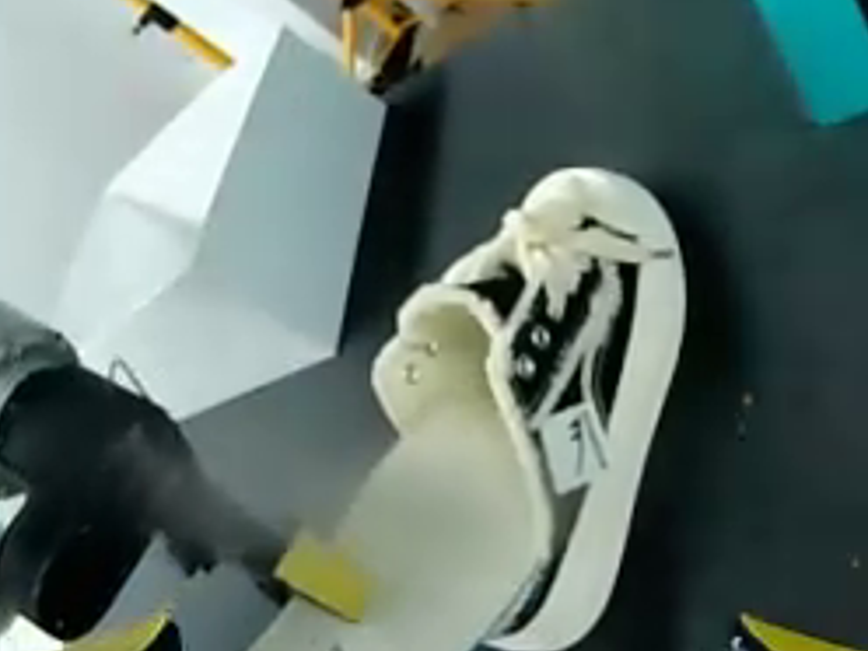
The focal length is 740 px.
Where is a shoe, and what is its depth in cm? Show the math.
Position in the image: (568, 306)
Edges: (376, 361), (649, 437)
Apparent span = √((649 − 376)² + (437 − 361)²) = 283 px
Actual span ≈ 13.3 cm
Distance = focal length × actual span / apparent span = 740 × 13.3 / 283 = 34.8 cm
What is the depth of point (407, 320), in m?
0.325
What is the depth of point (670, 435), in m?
0.349
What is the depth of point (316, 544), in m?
0.282
